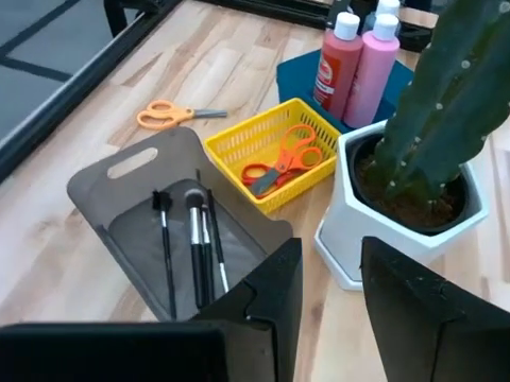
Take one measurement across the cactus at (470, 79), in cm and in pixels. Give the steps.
Physical size ≈ 6.4 cm
Opposite edges: (430, 45), (509, 112)
Apparent size = √((509 - 430)² + (112 - 45)²) = 104 px
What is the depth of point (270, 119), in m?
0.458
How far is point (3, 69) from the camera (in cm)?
178.5
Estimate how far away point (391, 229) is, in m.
0.271
